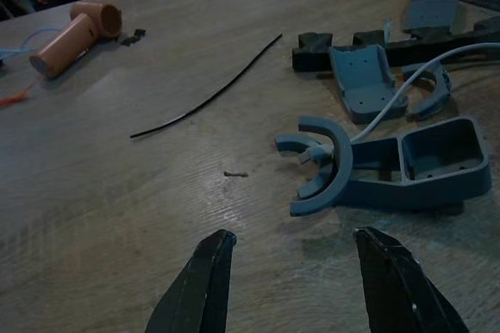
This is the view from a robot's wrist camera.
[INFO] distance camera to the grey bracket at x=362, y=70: 0.282 metres
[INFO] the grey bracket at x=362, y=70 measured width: 0.041 metres
